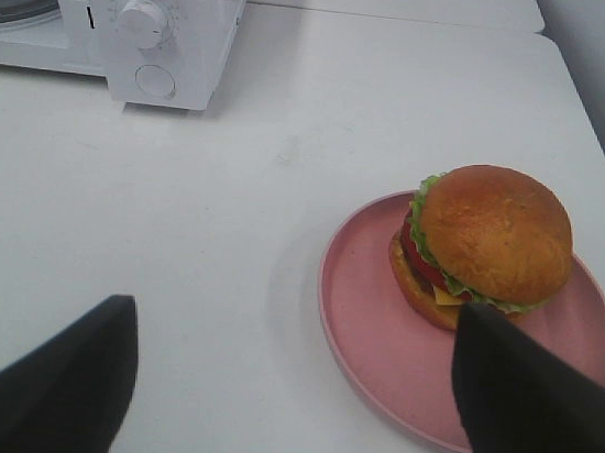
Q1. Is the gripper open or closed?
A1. The gripper is open, with its two fingers wide apart.

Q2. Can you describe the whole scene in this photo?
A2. A burger that looks like a toy sits on a round pink plate on a white surface. Part of a light grey or white appliance with round knobs is visible at the top left. Two dark, blurry gripper fingers show at the bottom corners.

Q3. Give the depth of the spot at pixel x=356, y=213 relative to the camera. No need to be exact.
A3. Looks like 0.42 meters.

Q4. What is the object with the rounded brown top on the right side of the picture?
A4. It is a burger, which looks like a toy.

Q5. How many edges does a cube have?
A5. A cube has twelve edges.

